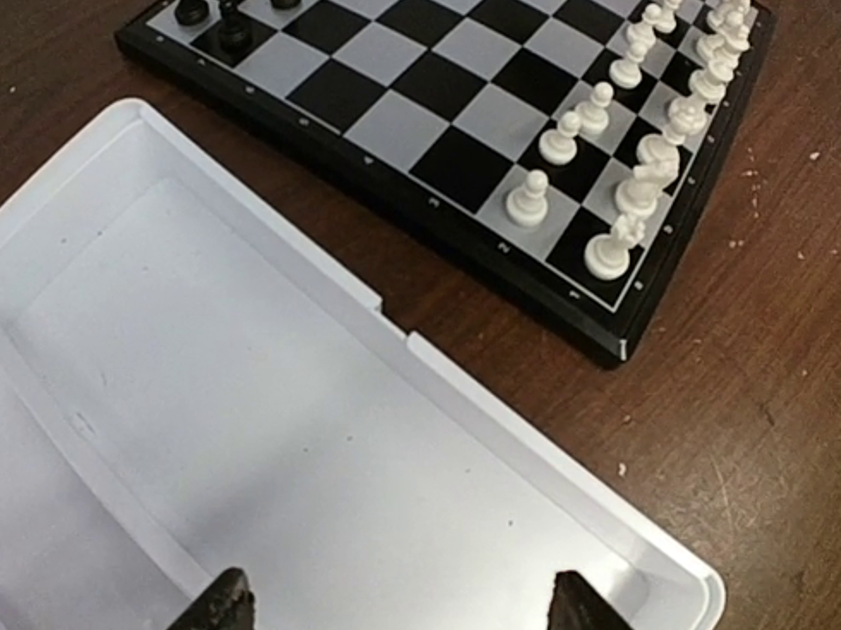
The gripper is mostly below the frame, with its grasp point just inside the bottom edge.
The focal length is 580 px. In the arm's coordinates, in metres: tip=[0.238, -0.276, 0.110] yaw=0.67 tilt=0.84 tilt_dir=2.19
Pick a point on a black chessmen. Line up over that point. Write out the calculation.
Black chessmen: at (193, 11)
Going straight down, the gripper lands at: (386, 573)
Error right in the image ≈ -0.099 m
Error up in the image ≈ 0.241 m
Image right, in the arm's axes = (cos(yaw), sin(yaw)) = (cos(0.67), sin(0.67)) = (0.784, 0.621)
Image up, in the arm's axes = (-sin(yaw), cos(yaw)) = (-0.621, 0.784)
Move = error right × image right + error up × image up = -0.099 × (0.784, 0.621) + 0.241 × (-0.621, 0.784) = (-0.227, 0.127) m
New position = tip + move = (0.238, -0.276) + (-0.227, 0.127) = (0.011, -0.149) m
Distance to move = √((-0.227)² + 0.127²) = 0.260 m
Lined up before the move (within 0.02 m)? 0.260 ≥ 0.02, so no
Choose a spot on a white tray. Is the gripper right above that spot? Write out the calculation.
White tray: at (143, 395)
Going straight down, the gripper lands at: (386, 573)
Error right in the image ≈ -0.090 m
Error up in the image ≈ 0.059 m
Image right, in the arm's axes = (cos(yaw), sin(yaw)) = (cos(0.67), sin(0.67)) = (0.784, 0.621)
Image up, in the arm's axes = (-sin(yaw), cos(yaw)) = (-0.621, 0.784)
Move = error right × image right + error up × image up = -0.090 × (0.784, 0.621) + 0.059 × (-0.621, 0.784) = (-0.107, -0.010) m
New position = tip + move = (0.238, -0.276) + (-0.107, -0.010) = (0.131, -0.286) m
Distance to move = √((-0.107)² + (-0.010)²) = 0.107 m
Lined up (within 0.02 m)? 0.107 ≥ 0.02, so no
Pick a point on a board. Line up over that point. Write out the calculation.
Board: at (417, 74)
Going straight down, the gripper lands at: (386, 573)
Error right in the image ≈ 0.010 m
Error up in the image ≈ 0.200 m
Image right, in the arm's axes = (cos(yaw), sin(yaw)) = (cos(0.67), sin(0.67)) = (0.784, 0.621)
Image up, in the arm's axes = (-sin(yaw), cos(yaw)) = (-0.621, 0.784)
Move = error right × image right + error up × image up = 0.010 × (0.784, 0.621) + 0.200 × (-0.621, 0.784) = (-0.116, 0.163) m
New position = tip + move = (0.238, -0.276) + (-0.116, 0.163) = (0.122, -0.113) m
Distance to move = √((-0.116)² + 0.163²) = 0.200 m
Lined up before the move (within 0.02 m)? 0.200 ≥ 0.02, so no
